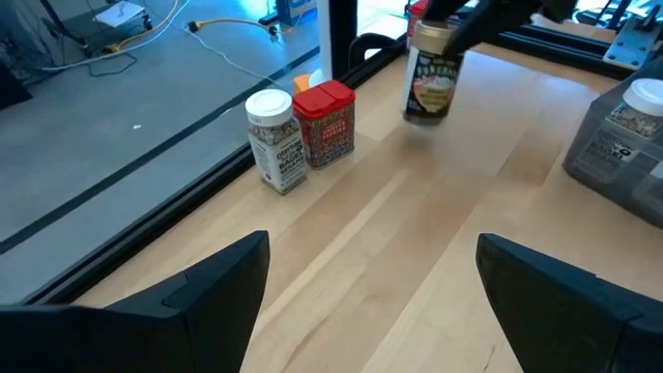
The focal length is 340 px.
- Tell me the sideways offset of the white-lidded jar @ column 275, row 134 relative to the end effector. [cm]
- Approximately 6.8 centimetres left.
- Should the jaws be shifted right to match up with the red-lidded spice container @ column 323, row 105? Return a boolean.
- false
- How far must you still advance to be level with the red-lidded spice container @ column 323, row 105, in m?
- 0.271 metres along the approach axis.
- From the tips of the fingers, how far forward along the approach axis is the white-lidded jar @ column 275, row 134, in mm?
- Estimated 226 millimetres.
